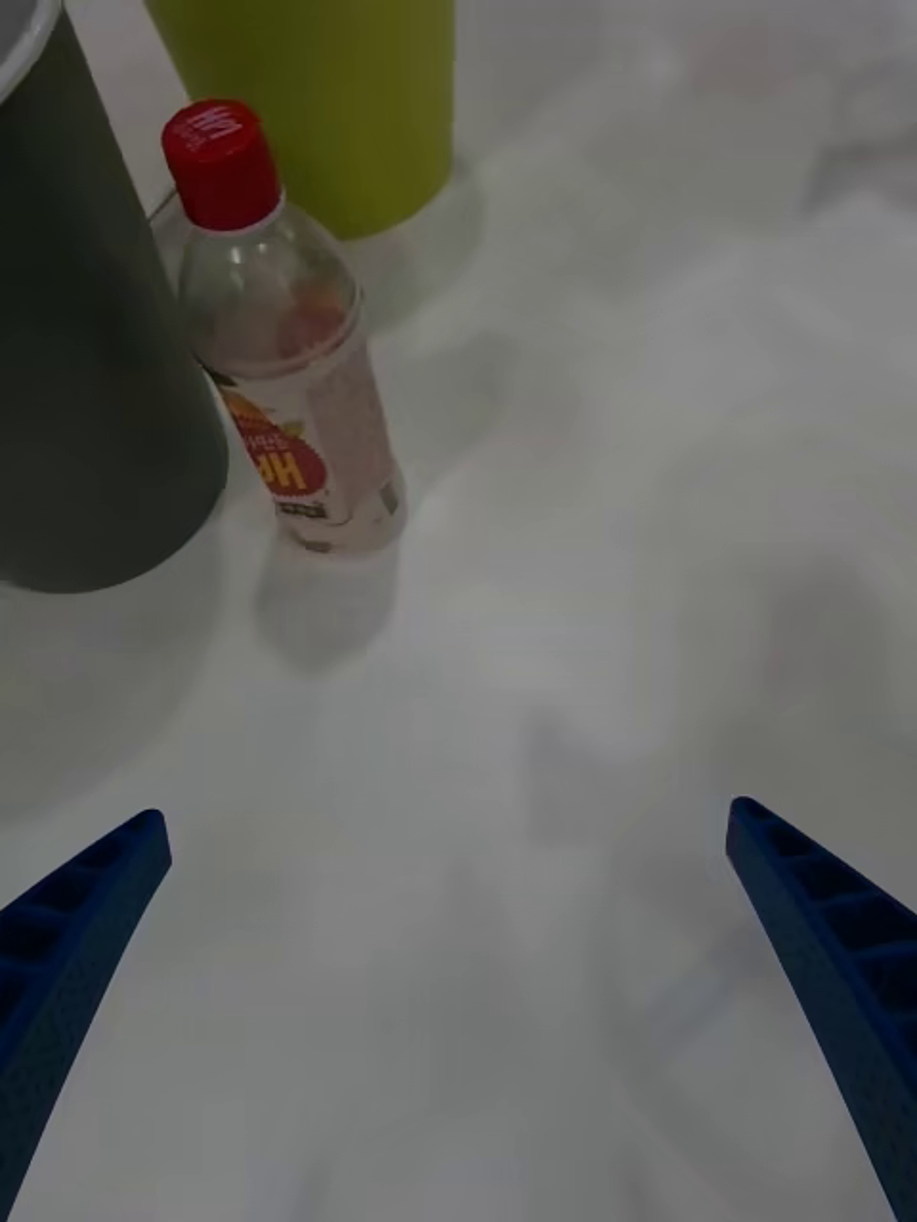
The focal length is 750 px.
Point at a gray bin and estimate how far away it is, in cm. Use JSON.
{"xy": [79, 365], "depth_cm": 27.9}
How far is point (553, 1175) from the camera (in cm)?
28.6
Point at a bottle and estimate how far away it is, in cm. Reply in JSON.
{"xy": [289, 344], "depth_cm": 26.1}
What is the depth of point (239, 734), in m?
0.361
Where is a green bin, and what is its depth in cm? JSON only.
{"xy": [325, 94], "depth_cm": 40.2}
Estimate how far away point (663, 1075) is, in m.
0.296
